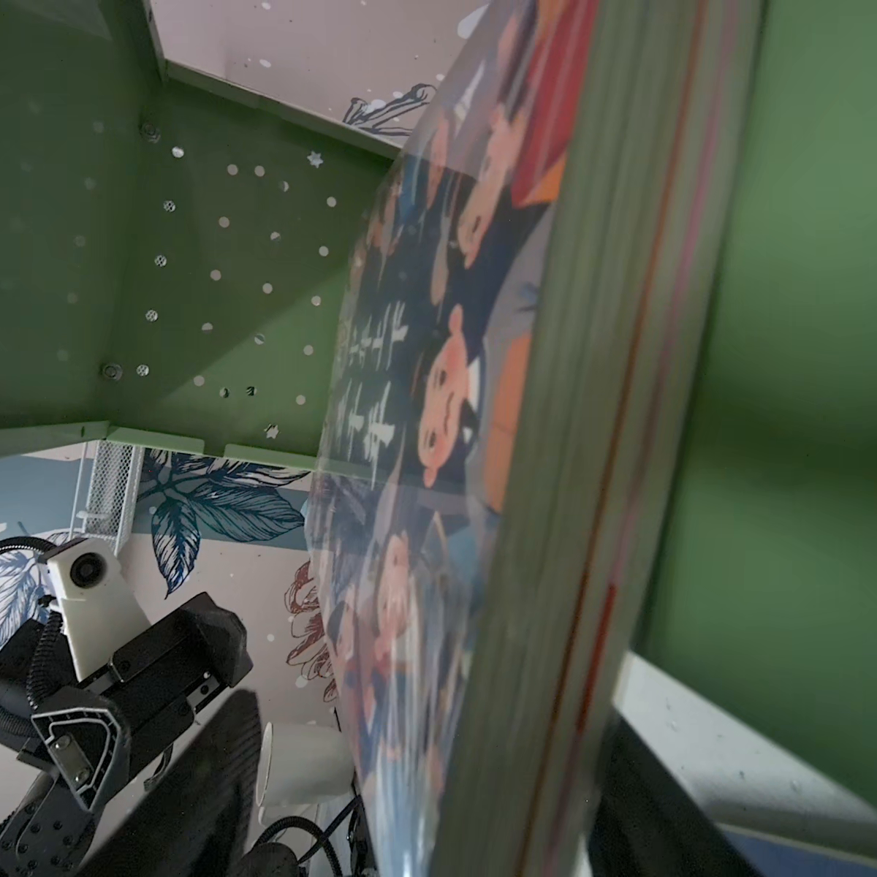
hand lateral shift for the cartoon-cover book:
7 mm to the right
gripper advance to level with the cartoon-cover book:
53 mm
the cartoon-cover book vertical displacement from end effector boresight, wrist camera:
60 mm up
